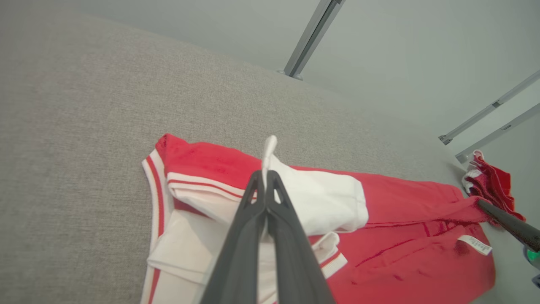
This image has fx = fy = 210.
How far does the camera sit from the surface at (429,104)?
0.909 m

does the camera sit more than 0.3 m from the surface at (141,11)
Yes

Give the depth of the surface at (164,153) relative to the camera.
0.164 m

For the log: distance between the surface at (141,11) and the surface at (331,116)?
0.539 m

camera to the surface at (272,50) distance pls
0.639 m

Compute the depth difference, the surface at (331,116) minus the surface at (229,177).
0.188 m

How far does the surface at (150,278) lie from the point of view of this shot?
0.126 m

